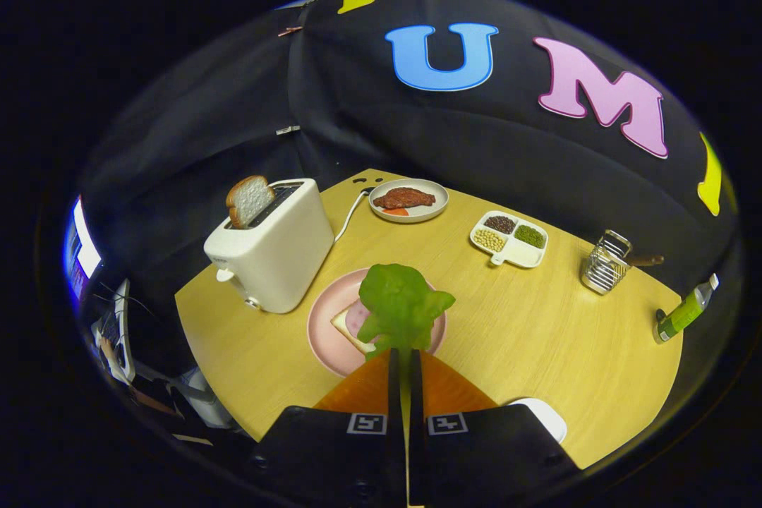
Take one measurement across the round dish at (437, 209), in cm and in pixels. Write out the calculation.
Real span ≈ 20.2 cm
Opposite edges: (370, 203), (449, 198)
Apparent span = √((449 - 370)² + (203 - 198)²) = 79 px
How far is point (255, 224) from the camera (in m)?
0.270
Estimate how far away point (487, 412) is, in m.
0.067
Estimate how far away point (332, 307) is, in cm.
33.7
